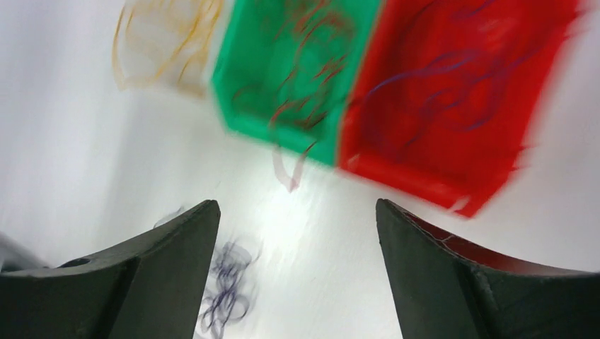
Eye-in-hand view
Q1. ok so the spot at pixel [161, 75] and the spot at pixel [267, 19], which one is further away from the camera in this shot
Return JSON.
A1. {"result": "spot at pixel [161, 75]"}

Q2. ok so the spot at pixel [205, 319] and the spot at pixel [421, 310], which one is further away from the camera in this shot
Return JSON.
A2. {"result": "spot at pixel [205, 319]"}

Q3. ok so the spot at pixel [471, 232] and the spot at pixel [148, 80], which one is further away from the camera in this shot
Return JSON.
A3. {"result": "spot at pixel [148, 80]"}

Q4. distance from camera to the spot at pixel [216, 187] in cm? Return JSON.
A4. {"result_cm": 35.4}

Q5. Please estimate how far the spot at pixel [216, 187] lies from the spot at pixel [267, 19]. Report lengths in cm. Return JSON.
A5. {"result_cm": 18.8}

